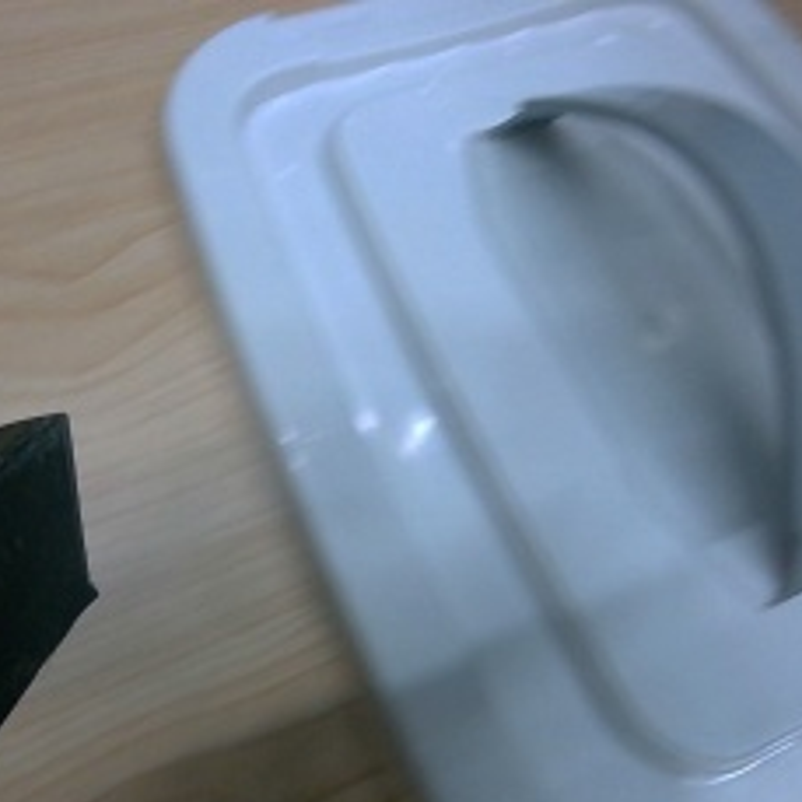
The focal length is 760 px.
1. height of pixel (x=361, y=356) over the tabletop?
0.0 cm.
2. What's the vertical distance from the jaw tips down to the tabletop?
4.5 cm.
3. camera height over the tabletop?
15.0 cm.
